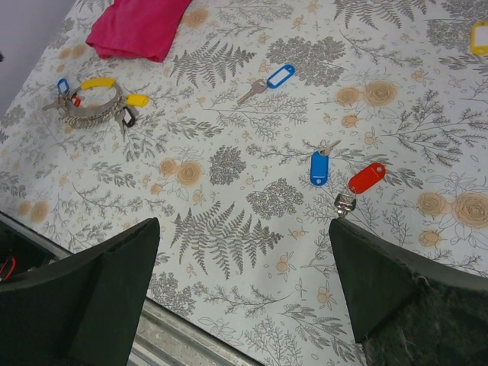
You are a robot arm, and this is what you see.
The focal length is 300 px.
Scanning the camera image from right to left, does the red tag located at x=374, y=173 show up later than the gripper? No.
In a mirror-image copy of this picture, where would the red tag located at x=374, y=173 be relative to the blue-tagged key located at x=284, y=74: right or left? Left.
